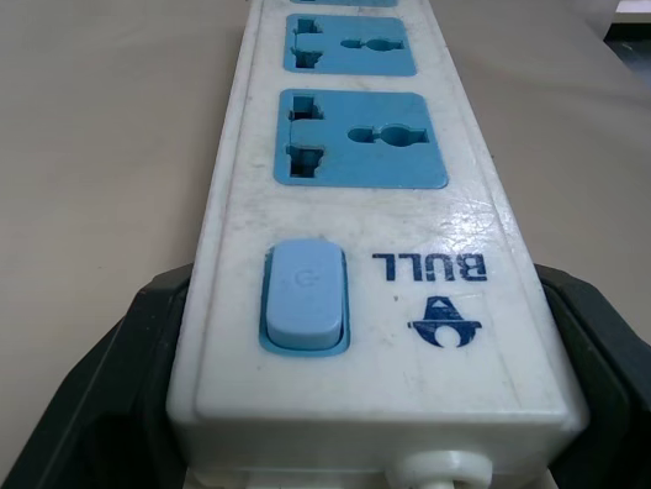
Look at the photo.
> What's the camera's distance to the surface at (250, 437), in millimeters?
65 millimeters.
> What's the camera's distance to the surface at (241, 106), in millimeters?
112 millimeters.
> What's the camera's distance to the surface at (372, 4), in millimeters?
153 millimeters.
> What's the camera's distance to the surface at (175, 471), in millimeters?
69 millimeters.
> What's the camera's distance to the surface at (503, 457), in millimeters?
70 millimeters.
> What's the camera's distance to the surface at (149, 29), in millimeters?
195 millimeters.
